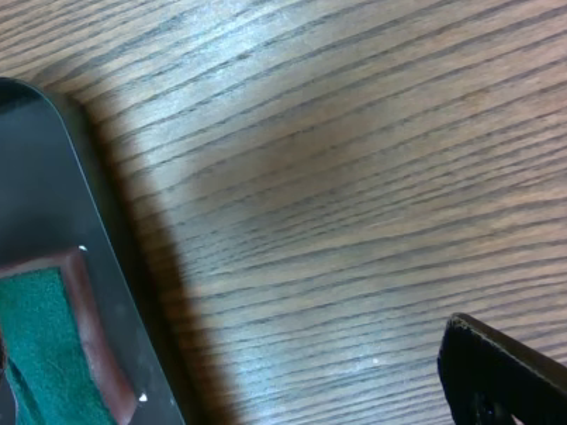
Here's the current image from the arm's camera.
Q: Which vertical direction, in this photo, should the gripper move to close the distance between itself and the sponge @ (x=72, y=389)? Answer in JSON.
A: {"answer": "down"}
Q: Quick one: is the gripper right or left of the sponge @ (x=72, y=389) in the frame? Answer in JSON.
A: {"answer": "right"}
Q: Quick check: if the gripper pushes 10 cm straight ahead, do the fingertips go beyond the sponge @ (x=72, y=389)? Answer in JSON.
A: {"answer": true}
